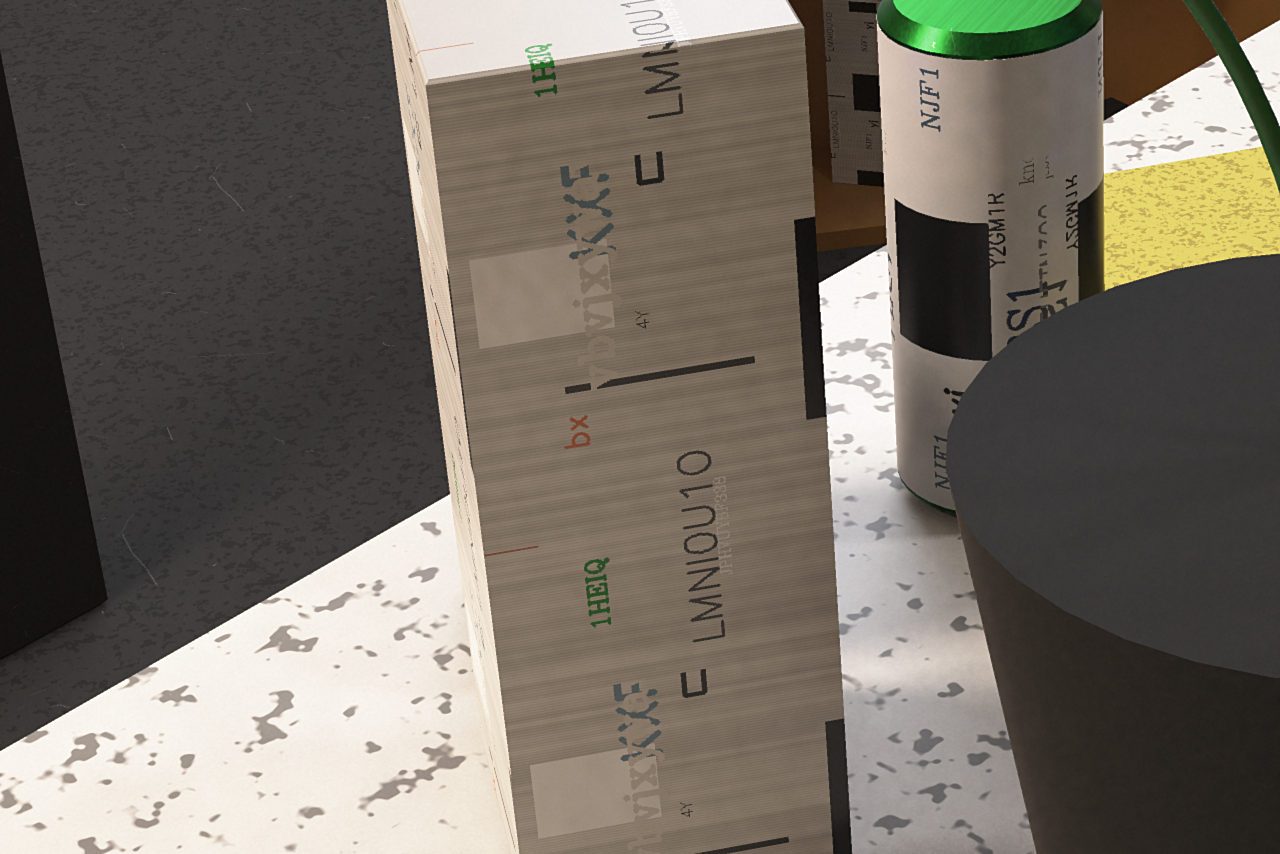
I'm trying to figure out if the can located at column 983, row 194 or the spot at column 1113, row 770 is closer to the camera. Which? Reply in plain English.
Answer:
Should be the spot at column 1113, row 770.
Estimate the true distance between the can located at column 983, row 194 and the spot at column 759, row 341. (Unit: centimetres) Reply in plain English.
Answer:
15.0 centimetres
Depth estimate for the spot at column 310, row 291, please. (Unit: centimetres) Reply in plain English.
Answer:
259.9 centimetres or so.
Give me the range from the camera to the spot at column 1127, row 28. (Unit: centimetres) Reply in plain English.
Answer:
I'd estimate 269.0 centimetres.
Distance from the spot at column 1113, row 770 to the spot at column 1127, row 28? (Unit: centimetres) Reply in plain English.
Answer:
It comes to 218.5 centimetres.
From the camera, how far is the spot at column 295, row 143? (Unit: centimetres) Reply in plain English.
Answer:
Somewhere near 283.7 centimetres.
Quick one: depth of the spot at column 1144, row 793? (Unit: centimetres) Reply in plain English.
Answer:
Approximately 56.1 centimetres.
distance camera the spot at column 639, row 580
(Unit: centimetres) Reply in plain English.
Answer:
I'd estimate 65.6 centimetres.
